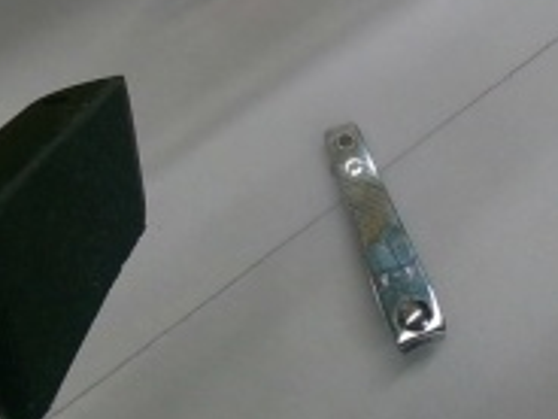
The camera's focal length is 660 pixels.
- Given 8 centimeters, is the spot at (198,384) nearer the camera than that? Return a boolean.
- False
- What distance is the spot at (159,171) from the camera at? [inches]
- It's about 6.7 inches away.
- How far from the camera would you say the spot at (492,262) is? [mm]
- Depth: 159 millimeters.
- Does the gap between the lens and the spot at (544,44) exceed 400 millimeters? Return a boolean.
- False
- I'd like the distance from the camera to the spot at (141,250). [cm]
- 16.4 centimeters or so.
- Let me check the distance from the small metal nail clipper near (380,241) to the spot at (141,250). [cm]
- It comes to 5.7 centimeters.
